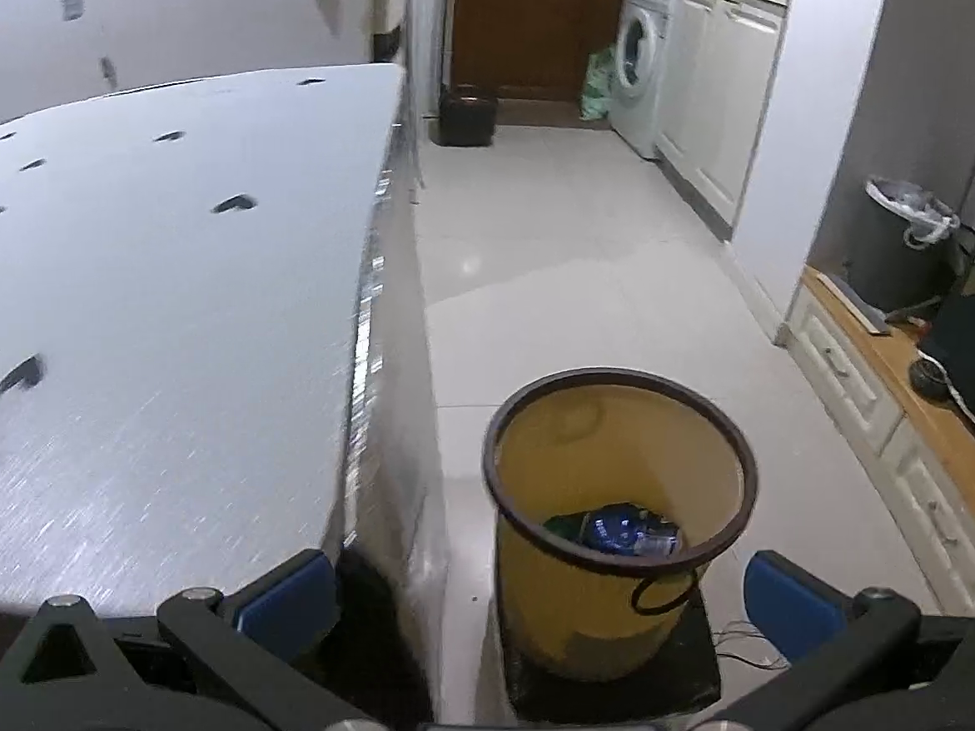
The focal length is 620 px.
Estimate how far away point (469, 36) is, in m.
2.75
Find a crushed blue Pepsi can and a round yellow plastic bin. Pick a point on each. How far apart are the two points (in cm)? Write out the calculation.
Crushed blue Pepsi can: at (621, 526), depth ≈ 67.6 cm
Round yellow plastic bin: at (579, 440), depth ≈ 67.7 cm
Offset across the image ≈ 10.6 cm
Depth offset = 67.7 - 67.6 = 0.1 cm
Distance = √(offset across the image² + depth offset²) = √(10.6² + 0.1²) = 10.6 cm
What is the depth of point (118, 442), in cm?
18.9
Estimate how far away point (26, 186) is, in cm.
37.0
